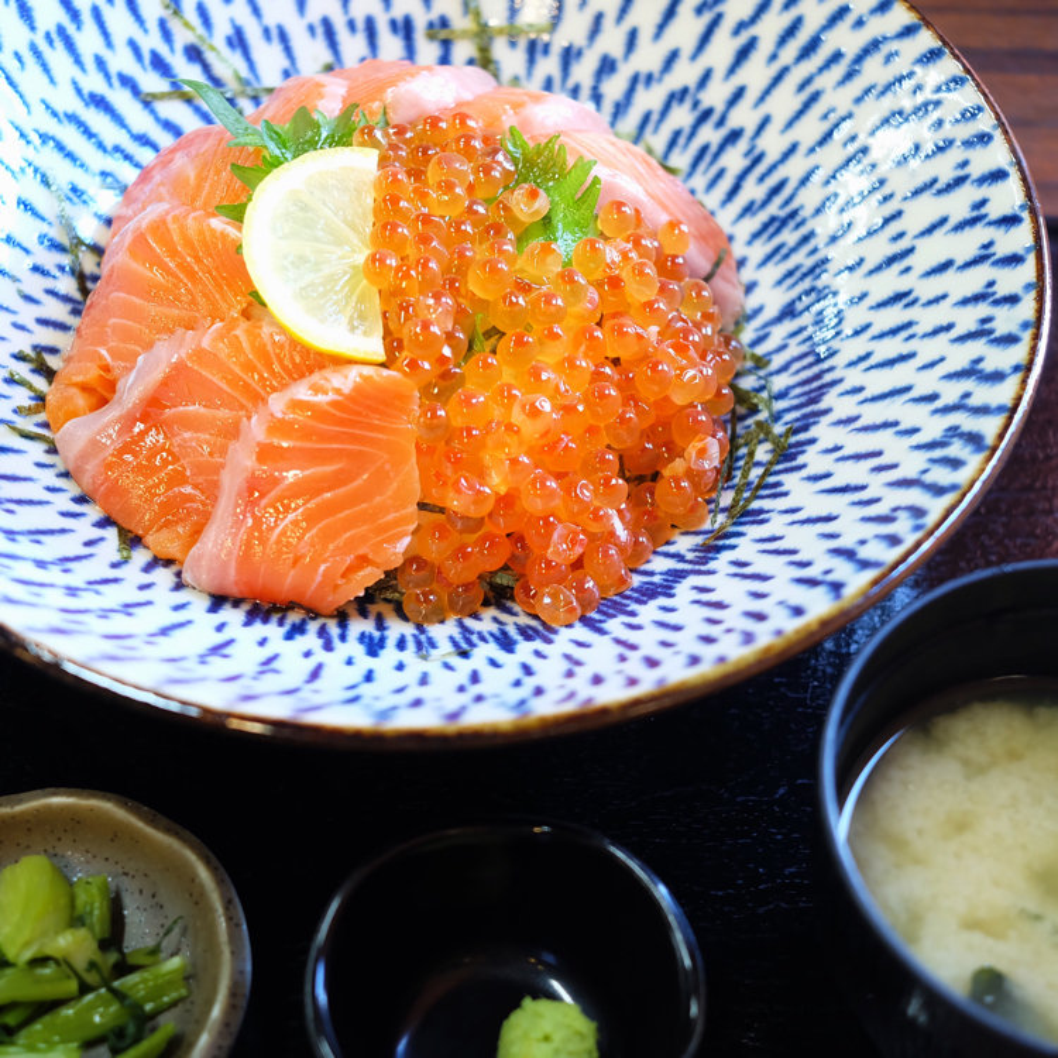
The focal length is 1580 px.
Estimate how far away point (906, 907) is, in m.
0.33
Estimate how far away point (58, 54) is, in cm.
45.4
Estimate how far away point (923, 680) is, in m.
0.35
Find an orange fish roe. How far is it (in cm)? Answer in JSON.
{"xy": [539, 380], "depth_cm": 37.9}
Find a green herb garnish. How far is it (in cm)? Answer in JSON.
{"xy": [278, 137], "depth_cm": 41.6}
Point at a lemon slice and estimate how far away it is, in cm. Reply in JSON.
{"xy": [319, 251], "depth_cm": 39.7}
